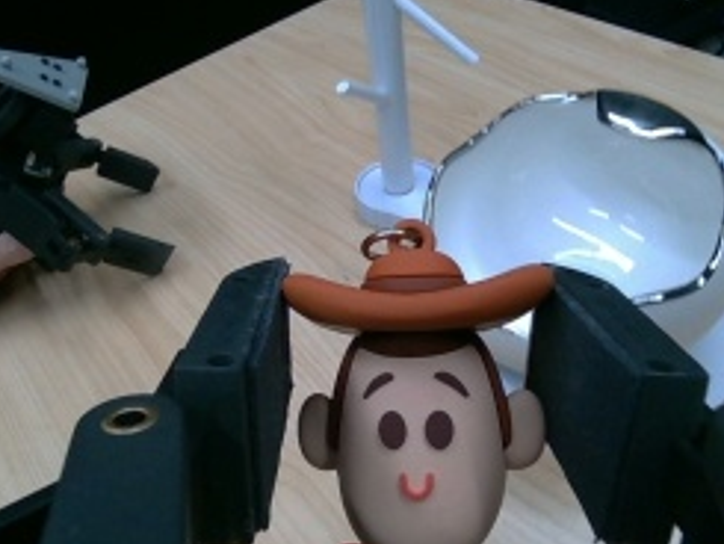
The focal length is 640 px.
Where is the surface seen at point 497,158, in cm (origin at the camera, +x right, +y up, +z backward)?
(6.7, 5.6, -31.9)

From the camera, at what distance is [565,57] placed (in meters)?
0.531

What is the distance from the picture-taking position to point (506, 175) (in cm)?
32.1

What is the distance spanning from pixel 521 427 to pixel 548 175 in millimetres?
245

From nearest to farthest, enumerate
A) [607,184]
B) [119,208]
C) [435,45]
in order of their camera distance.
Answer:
[607,184]
[119,208]
[435,45]

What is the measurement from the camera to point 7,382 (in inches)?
14.57

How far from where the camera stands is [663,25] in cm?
157.6

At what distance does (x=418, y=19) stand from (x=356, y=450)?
288mm

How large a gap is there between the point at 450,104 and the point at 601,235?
0.225 meters

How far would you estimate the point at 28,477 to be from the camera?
323 millimetres

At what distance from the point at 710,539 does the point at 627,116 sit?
0.239m

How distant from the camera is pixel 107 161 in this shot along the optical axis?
0.453m

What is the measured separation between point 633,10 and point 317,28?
1.223m

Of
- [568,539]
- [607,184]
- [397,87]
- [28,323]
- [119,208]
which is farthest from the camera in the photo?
[119,208]

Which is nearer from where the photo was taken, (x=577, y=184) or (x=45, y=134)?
(x=577, y=184)

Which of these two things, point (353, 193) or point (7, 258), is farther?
point (353, 193)

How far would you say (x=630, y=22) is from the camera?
1.590 meters

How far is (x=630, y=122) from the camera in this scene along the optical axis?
27.3 centimetres

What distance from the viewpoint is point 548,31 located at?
0.566 metres

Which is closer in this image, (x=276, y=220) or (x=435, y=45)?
(x=276, y=220)

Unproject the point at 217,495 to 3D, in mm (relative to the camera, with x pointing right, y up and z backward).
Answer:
(-17, -26, -75)

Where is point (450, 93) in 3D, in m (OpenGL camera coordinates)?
(0.071, 0.143, -0.519)

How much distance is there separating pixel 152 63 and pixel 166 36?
1.74 inches
